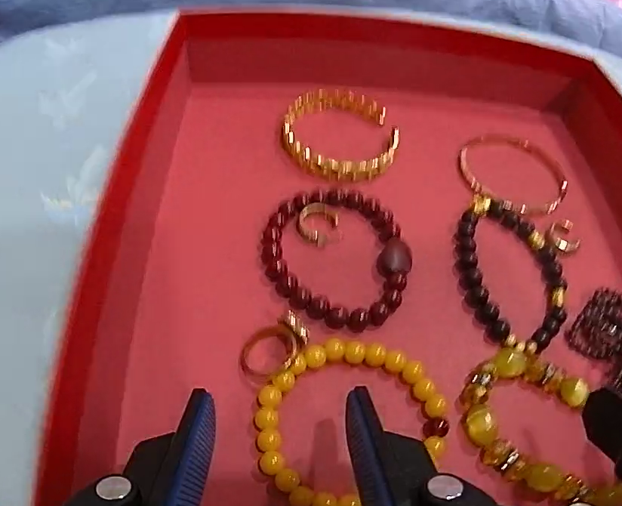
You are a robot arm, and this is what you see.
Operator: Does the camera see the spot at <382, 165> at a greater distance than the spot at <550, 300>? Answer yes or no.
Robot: yes
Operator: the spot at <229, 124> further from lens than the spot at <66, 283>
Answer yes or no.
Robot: yes
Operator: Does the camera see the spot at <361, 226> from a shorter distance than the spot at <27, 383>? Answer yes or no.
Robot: no
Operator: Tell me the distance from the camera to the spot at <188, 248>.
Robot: 18.2 centimetres
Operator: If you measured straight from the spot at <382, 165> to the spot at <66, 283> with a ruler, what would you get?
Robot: 14.9 centimetres
